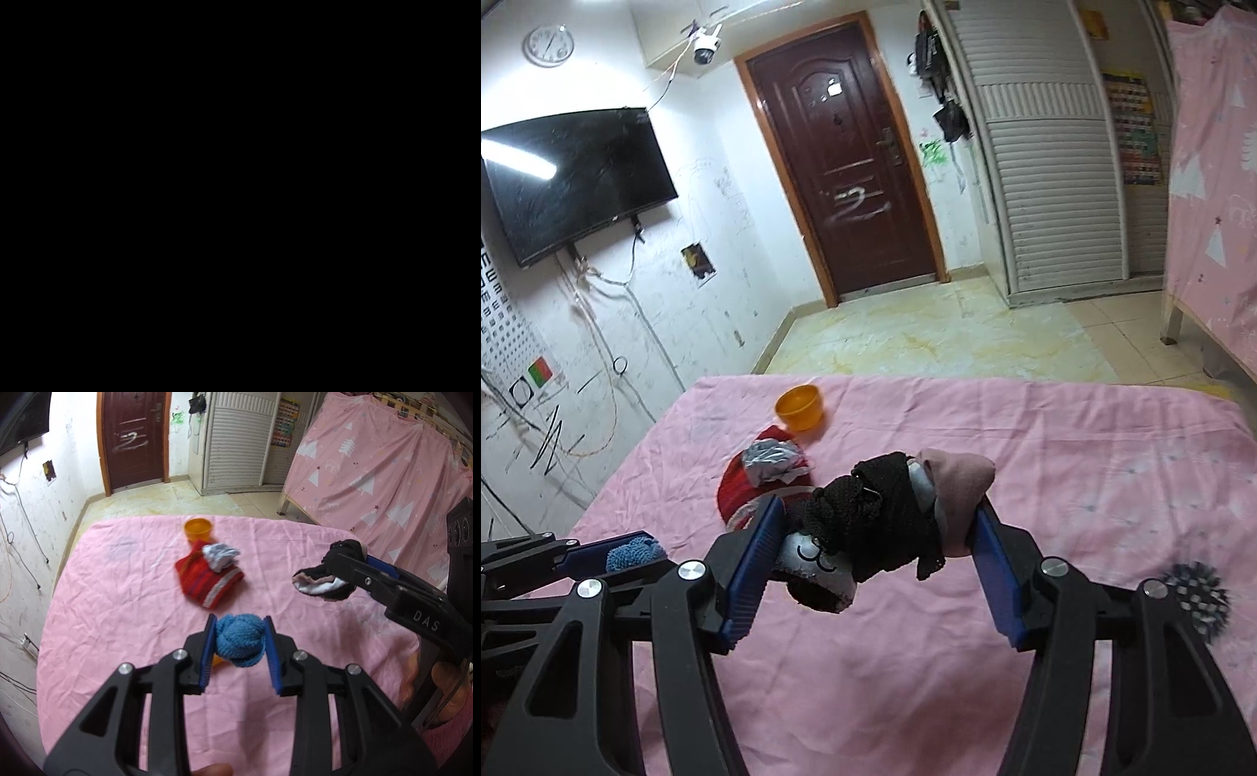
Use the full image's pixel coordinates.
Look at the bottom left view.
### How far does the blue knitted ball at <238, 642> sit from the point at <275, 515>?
1.903 m.

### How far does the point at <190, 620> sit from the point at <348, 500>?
1.431 m.

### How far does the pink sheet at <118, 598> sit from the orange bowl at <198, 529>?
0.147 m.

